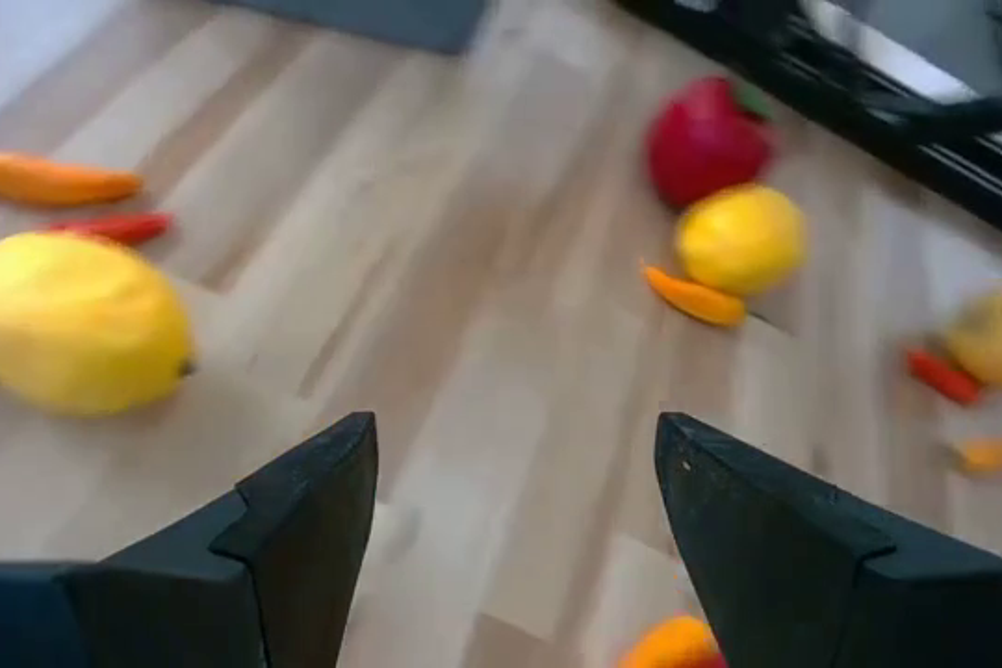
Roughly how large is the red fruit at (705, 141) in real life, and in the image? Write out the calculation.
Actual size ≈ 5.3 cm
Endpoints: (686, 88), (723, 187)
Apparent size = √((723 − 686)² + (187 − 88)²) = 106 px
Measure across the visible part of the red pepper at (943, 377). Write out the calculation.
Actual size ≈ 4.7 cm
Endpoints: (906, 356), (978, 398)
Apparent size = √((978 − 906)² + (398 − 356)²) = 83 px
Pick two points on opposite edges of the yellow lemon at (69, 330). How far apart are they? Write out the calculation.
Actual size ≈ 5.3 cm
Endpoints: (69, 234), (69, 412)
Apparent size = 412 − 234 = 178 px
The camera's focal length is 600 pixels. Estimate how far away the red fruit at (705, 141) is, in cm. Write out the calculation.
Distance = focal length × actual size / apparent size = 600 × 5.3 / 106 = 30.0 cm
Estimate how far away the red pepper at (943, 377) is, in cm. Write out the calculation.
Distance = focal length × actual size / apparent size = 600 × 4.7 / 83 = 34.0 cm
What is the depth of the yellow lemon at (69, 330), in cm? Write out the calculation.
Distance = focal length × actual size / apparent size = 600 × 5.3 / 178 = 17.9 cm
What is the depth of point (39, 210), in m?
0.222
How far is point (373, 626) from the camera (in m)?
0.198
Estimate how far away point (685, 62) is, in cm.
40.5
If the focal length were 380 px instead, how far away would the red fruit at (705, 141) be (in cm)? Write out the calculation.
Distance = focal length × actual size / apparent size = 380 × 5.3 / 106 = 19.0 cm
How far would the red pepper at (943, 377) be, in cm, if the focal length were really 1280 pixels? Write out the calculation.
Distance = focal length × actual size / apparent size = 1280 × 4.7 / 83 = 72.5 cm
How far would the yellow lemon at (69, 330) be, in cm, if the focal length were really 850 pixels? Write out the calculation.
Distance = focal length × actual size / apparent size = 850 × 5.3 / 178 = 25.3 cm
